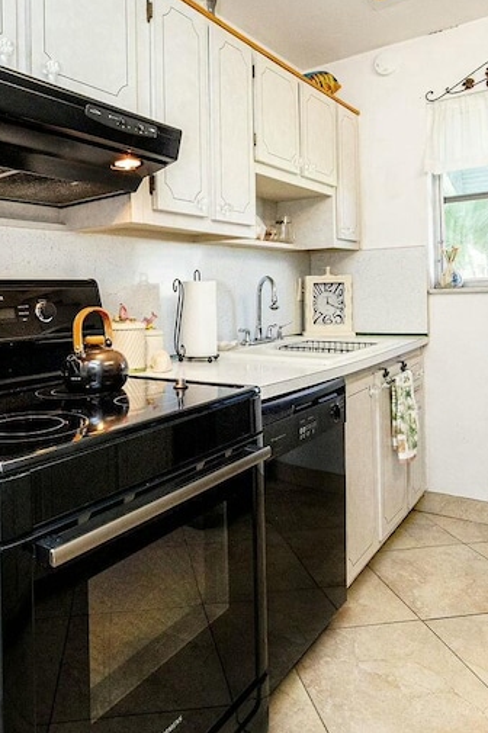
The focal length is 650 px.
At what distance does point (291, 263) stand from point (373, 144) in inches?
29.6

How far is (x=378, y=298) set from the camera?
3.74 metres

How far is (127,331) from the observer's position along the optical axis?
2.15m

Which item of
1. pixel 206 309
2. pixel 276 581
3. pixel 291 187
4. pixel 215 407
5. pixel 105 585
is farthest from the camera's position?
pixel 291 187

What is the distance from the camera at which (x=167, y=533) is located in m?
1.24

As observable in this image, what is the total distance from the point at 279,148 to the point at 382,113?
117 cm

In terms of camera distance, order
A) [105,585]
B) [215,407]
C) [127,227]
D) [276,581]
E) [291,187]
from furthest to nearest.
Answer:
[291,187] > [127,227] > [276,581] > [215,407] > [105,585]

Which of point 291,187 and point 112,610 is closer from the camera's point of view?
point 112,610

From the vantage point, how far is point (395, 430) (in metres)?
2.92

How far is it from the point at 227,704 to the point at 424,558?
1.80m

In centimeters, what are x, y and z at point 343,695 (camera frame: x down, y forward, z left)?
(102, 191, -31)

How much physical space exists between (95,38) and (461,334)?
2.45 meters

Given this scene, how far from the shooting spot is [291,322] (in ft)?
12.2

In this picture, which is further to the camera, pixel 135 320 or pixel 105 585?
pixel 135 320

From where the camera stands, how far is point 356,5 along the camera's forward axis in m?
3.17

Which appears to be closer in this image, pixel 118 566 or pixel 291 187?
pixel 118 566

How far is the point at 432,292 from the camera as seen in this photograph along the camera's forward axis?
367 centimetres

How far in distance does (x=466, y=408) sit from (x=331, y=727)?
86.3 inches

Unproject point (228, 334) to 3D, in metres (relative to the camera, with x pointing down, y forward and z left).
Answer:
(-0.13, 3.12, 0.08)

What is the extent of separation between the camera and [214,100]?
2362mm

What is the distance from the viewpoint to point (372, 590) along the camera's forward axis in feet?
8.75

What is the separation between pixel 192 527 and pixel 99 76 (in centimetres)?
122

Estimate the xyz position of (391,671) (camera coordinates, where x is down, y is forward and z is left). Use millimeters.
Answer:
(1000, 2058, -479)
